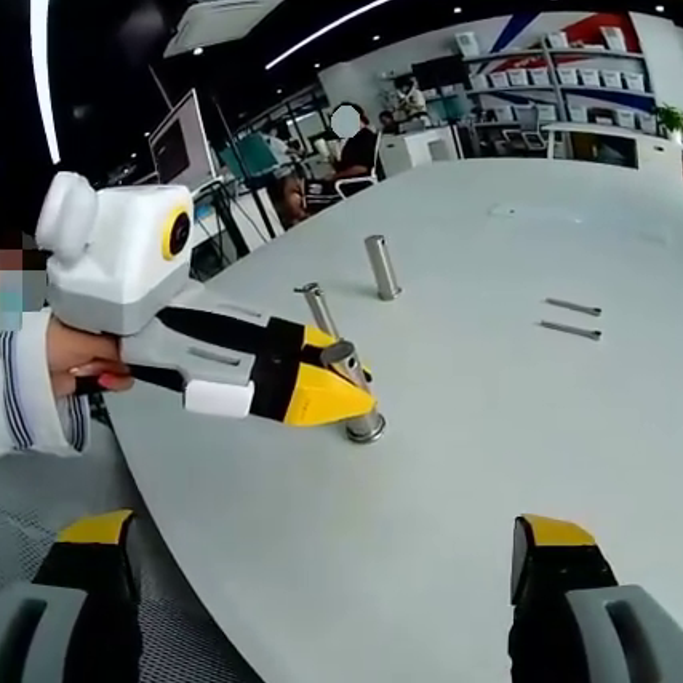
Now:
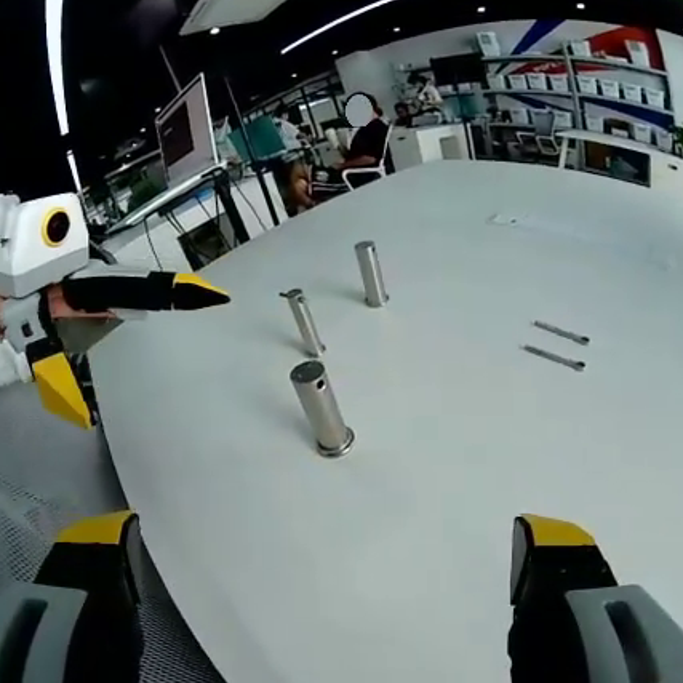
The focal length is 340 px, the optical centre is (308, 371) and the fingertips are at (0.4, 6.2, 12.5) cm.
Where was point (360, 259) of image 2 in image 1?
[370, 253]
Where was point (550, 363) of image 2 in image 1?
[566, 335]
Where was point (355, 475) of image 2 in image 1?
[383, 463]
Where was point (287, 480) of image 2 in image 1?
[312, 471]
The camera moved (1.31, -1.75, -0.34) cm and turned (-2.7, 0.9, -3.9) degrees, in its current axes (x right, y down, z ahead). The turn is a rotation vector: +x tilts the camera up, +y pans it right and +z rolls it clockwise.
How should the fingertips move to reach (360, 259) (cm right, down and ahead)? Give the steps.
Same point in image 1: (370, 253)
Lens distortion: too large to triangulate
Depth by eye ≈ 30.6 cm
Right of the camera ≈ 4.9 cm
Down from the camera ≈ -10.5 cm
From the fingertips = (right, down, depth) - fingertips = (4.9, -10.5, 30.6) - (0.4, 6.2, 12.5) = (4.5, -16.7, 18.1) cm
If I closed now, would that point be between the fingertips? no
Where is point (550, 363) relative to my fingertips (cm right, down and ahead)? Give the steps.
Same point in image 1: (566, 335)
Lens distortion: too large to triangulate
Depth by eye ≈ 20.9 cm
Right of the camera ≈ 18.2 cm
Down from the camera ≈ -0.6 cm
From the fingertips = (right, down, depth) - fingertips = (18.2, -0.6, 20.9) - (0.4, 6.2, 12.5) = (17.8, -6.8, 8.4) cm
If I closed now, would that point be between the fingertips? no
